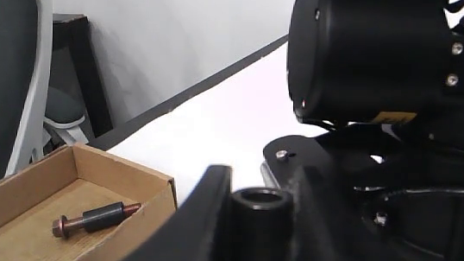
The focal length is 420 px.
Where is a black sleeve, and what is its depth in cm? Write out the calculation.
Position in the image: (258, 242)
Opposite edges: (230, 248), (290, 250)
Size in pixels = √((290 − 230)² + (250 − 248)²) = 60 px
Physical size ≈ 1.5 cm
Distance = focal length × physical size / size in pixels = 420 × 1.5 / 60 = 10.5 cm
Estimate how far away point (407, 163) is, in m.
0.185
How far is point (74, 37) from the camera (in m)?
1.277
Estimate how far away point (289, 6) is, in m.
0.861
